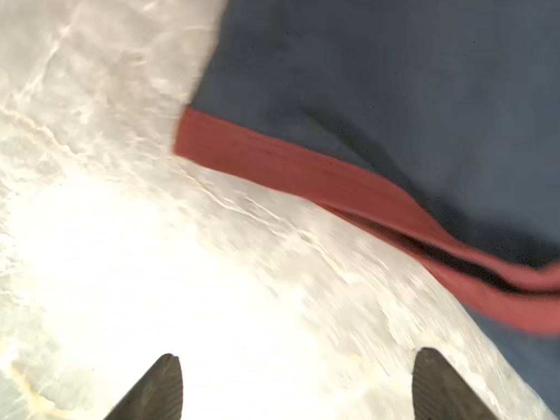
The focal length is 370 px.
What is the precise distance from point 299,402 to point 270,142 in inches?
4.62

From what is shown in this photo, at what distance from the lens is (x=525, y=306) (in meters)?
0.188

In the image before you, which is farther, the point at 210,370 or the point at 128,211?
the point at 210,370

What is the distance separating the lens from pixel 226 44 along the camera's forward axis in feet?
0.475

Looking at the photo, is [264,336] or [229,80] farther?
[264,336]

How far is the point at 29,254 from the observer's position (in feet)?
0.497

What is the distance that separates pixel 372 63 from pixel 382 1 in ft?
0.081

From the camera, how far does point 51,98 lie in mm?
140

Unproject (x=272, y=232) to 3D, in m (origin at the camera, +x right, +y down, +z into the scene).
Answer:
(-0.003, 0.008, 0.165)

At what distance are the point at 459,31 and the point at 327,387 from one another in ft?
0.554

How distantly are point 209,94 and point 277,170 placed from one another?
4.1 centimetres

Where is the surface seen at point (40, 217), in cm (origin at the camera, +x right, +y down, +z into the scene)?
(-9.3, 0.2, 14.9)

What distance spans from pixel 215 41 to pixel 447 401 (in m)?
0.134

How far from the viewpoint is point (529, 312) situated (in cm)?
19.0

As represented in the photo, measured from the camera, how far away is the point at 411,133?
16.4cm

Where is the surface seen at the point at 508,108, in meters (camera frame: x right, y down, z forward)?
(0.110, -0.046, 0.167)

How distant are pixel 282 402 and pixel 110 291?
0.304 ft

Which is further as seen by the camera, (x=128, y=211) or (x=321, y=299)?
(x=321, y=299)

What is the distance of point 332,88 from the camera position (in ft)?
0.506

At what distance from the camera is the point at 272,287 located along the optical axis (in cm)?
17.1

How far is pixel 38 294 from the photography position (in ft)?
0.510
